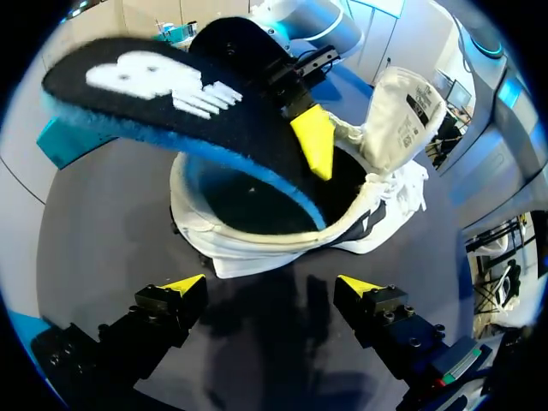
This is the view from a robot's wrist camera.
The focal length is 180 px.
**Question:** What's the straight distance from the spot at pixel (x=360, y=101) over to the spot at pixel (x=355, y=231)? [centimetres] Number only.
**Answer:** 37.1

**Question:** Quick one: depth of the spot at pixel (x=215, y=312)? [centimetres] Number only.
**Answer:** 15.4

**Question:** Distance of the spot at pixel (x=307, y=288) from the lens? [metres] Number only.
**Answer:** 0.171

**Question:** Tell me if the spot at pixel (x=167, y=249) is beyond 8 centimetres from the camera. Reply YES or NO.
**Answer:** YES

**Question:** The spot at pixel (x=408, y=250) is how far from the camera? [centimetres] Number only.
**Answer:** 19.1

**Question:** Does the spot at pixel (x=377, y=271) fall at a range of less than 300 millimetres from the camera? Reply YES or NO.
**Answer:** YES

